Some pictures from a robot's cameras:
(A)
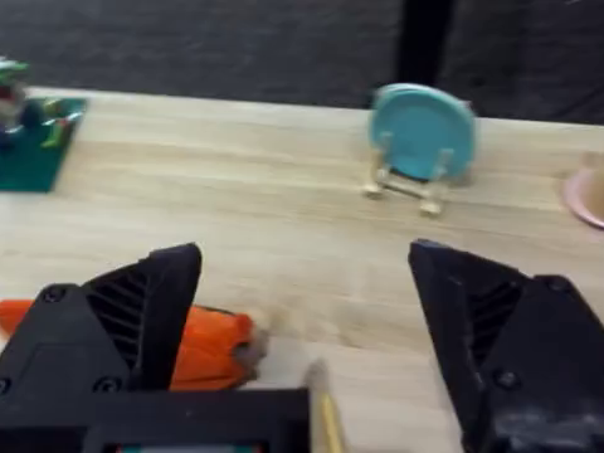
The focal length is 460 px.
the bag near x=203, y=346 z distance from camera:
391 mm
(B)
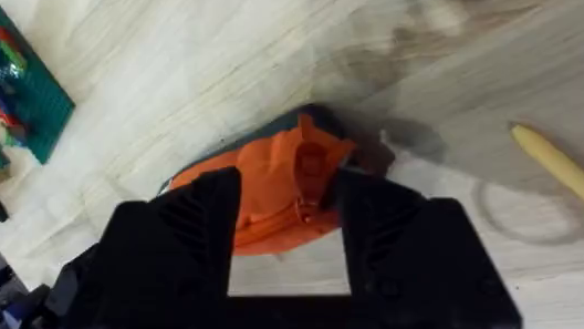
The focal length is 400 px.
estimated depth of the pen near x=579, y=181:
193 mm
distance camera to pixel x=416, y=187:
251 mm
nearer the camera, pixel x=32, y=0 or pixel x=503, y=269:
pixel x=503, y=269
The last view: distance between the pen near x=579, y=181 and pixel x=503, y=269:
77 mm
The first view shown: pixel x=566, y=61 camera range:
1864 mm
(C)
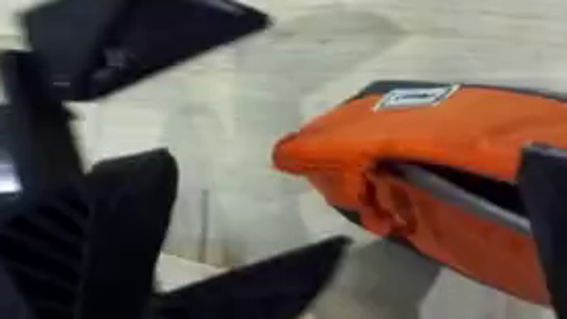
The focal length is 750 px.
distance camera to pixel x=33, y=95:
306 mm
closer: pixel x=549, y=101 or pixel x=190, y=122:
pixel x=549, y=101
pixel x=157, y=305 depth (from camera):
317 mm
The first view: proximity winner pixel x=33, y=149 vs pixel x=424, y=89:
pixel x=424, y=89
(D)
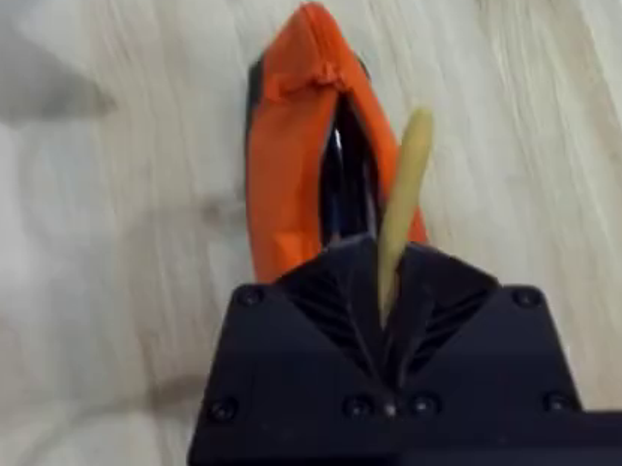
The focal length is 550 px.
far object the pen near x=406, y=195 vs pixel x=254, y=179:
pixel x=254, y=179
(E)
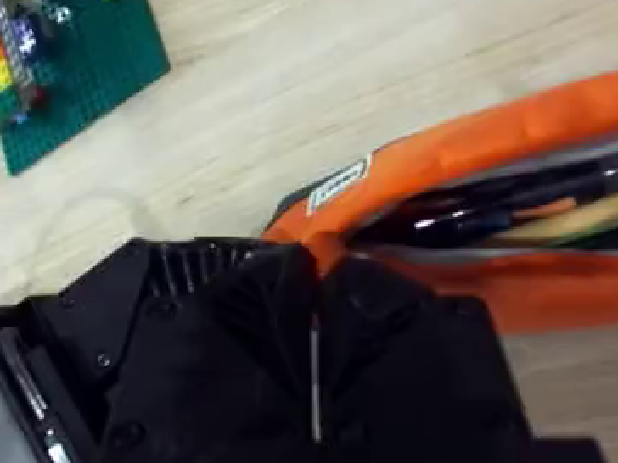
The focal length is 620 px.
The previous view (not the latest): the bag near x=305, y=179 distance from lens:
261 mm
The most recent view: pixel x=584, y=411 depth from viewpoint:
282 mm
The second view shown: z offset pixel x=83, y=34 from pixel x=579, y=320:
121 mm
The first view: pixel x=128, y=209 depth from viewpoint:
550 mm
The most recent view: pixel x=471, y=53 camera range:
309 mm
